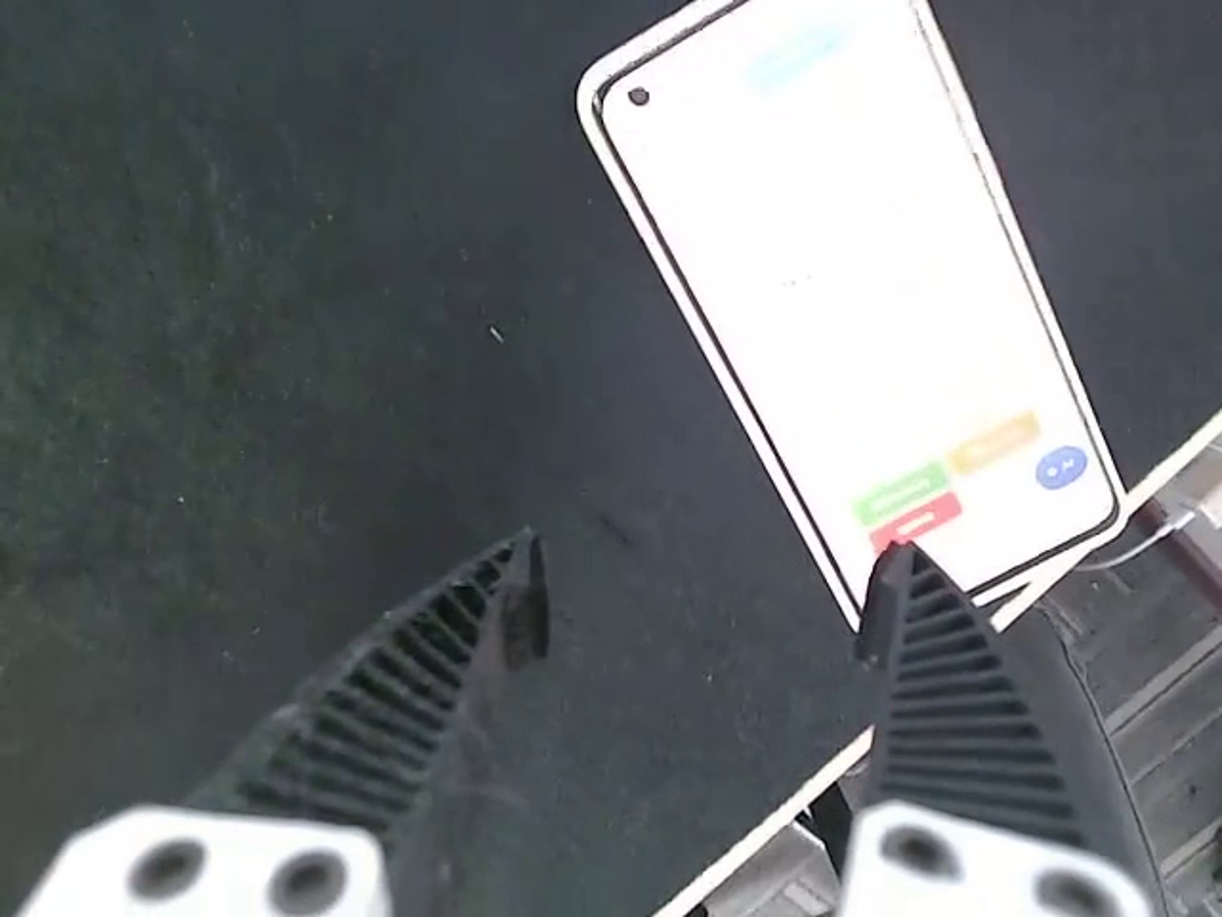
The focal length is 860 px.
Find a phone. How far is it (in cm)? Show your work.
Location: (841, 287)
Opposite edges: (718, 381), (1016, 221)
Size in pixels = √((1016 − 718)² + (381 − 221)²) = 338 px
Physical size ≈ 7.8 cm
Depth = focal length × physical size / size in pixels = 860 × 7.8 / 338 = 19.8 cm
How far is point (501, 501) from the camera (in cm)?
22.4
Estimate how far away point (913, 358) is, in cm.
21.2
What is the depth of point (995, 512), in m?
0.224
